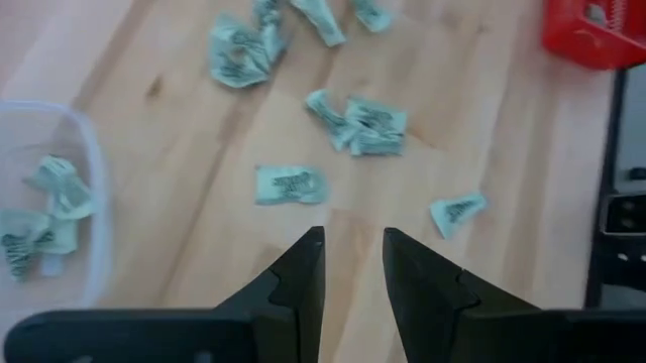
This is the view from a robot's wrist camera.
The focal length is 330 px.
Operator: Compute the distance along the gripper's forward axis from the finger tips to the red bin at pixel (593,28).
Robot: approx. 0.264 m
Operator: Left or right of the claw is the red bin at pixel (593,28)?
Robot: right
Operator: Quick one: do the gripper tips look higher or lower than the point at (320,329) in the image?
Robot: higher
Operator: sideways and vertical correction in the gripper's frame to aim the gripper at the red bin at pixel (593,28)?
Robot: 0.258 m right / 0.092 m up
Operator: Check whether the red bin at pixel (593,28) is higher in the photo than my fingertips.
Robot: yes
